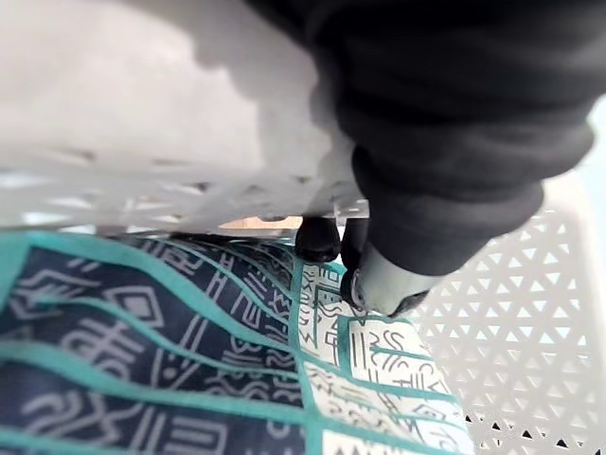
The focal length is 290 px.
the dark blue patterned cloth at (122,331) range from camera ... 78 mm
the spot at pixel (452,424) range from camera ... 101 mm
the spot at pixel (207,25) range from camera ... 46 mm
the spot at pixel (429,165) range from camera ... 55 mm
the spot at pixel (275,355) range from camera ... 91 mm
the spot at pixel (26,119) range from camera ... 47 mm
